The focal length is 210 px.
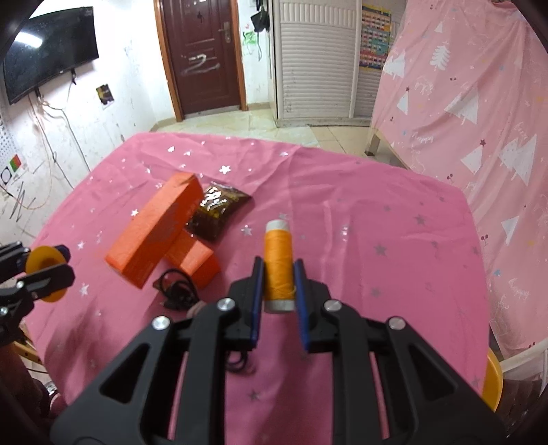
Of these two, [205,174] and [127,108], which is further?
[127,108]

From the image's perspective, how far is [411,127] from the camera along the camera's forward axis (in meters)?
0.986

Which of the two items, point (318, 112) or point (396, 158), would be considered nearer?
point (396, 158)

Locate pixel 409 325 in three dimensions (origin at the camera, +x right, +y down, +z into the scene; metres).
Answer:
(0.051, 0.042, 0.062)

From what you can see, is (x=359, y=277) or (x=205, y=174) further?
(x=205, y=174)

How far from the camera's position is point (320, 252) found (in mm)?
159

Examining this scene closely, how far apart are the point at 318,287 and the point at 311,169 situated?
6.11 inches

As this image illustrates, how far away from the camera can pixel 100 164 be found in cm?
27.8

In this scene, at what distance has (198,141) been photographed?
283 millimetres

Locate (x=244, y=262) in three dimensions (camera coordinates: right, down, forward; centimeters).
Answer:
(-2.5, 3.5, 15.5)

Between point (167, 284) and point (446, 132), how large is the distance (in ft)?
3.987

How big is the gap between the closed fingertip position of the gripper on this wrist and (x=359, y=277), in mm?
61

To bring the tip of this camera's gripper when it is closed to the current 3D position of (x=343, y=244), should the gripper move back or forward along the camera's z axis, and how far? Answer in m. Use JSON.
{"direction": "forward", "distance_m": 0.033}

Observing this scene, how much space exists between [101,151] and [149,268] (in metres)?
1.806

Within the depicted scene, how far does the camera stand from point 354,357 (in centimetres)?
5.3

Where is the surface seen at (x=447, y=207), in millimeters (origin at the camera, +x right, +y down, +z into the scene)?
(193, -10, 182)

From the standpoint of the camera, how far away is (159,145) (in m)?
0.289

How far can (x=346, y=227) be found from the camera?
0.173m

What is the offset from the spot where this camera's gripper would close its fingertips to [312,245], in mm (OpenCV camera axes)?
(26, -13, 34)

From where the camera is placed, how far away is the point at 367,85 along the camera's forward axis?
1.634 metres

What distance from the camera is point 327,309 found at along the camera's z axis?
0.253ft

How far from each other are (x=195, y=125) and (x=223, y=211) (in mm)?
2349

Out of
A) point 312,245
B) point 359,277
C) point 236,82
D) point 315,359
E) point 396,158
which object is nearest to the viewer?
point 315,359

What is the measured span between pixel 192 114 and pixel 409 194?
2.681 meters

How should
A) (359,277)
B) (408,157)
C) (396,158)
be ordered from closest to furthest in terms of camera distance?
1. (359,277)
2. (408,157)
3. (396,158)

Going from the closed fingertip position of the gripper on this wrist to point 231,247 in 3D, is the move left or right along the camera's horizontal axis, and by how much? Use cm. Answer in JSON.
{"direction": "left", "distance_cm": 3.8}

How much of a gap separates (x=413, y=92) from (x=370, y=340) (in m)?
1.370
